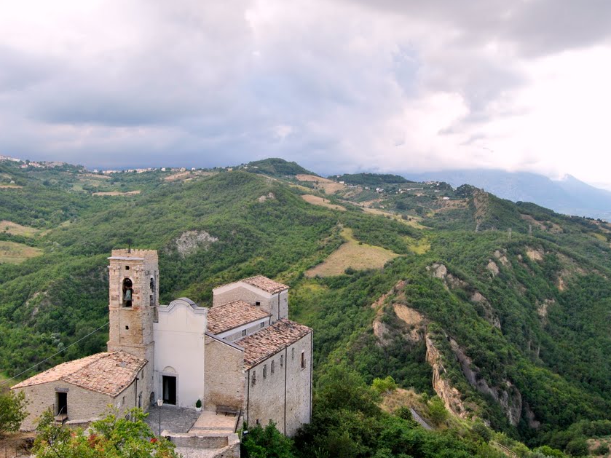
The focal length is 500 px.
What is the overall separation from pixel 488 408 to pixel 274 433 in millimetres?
39243

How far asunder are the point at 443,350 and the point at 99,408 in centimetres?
4657

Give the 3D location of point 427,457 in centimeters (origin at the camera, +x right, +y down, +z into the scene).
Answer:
(714, 1348, 2996)

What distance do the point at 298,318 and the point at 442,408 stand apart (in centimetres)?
2712

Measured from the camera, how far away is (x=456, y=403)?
54301 mm

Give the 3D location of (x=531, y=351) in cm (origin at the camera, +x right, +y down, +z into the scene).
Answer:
(3550, 1928, 8028)

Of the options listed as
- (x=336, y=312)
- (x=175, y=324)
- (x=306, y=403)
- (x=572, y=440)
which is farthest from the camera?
(x=336, y=312)

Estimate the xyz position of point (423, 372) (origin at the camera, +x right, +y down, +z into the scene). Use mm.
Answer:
(13845, 16930, 59786)

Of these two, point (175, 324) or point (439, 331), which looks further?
point (439, 331)

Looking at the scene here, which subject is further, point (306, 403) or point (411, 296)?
point (411, 296)

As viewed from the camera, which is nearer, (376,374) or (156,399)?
(156,399)

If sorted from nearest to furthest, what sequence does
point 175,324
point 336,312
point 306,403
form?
point 175,324
point 306,403
point 336,312

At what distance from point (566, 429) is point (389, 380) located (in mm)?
26301

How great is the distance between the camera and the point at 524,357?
242ft

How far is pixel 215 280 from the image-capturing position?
78.3 meters

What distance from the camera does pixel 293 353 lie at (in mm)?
29654

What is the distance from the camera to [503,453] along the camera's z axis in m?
42.0

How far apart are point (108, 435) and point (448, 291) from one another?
64.2m

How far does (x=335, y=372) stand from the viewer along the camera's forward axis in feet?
135

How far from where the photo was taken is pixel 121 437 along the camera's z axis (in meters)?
14.4

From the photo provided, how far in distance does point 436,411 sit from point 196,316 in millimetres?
28855

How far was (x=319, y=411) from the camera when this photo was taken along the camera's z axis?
111 feet

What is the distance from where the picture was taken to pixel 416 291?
66167mm
